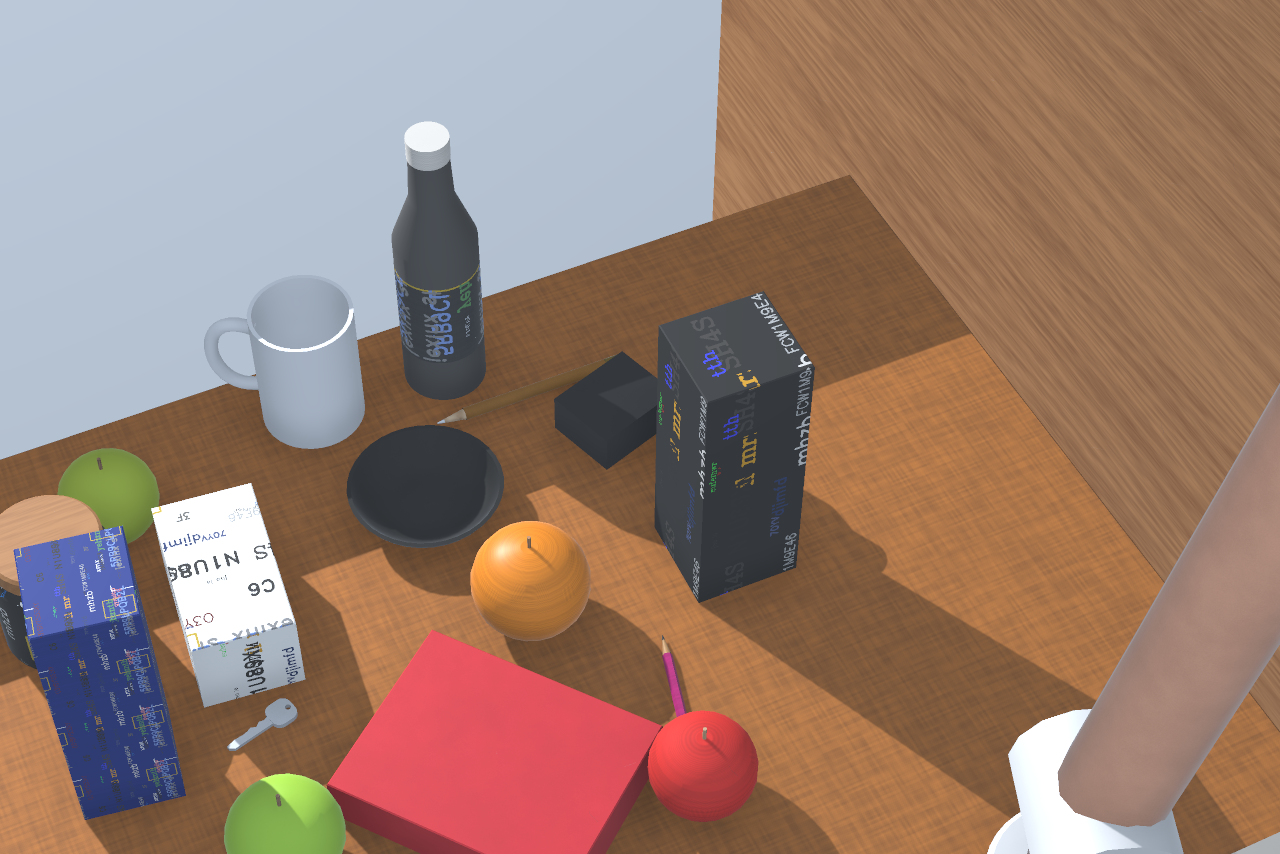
**What's the distance to the surface at 628,747 from the camera position?**
1.53 metres

**Depth check: which is nearer the camera, the key near 272,718 or the surface at 1271,233?**
the key near 272,718

**What is the Euclidean distance between the mug near 305,379 and the pencil near 673,680?**
0.33 metres

**Could you estimate how far the bottle near 437,274 is from the camera?**
1.66 metres

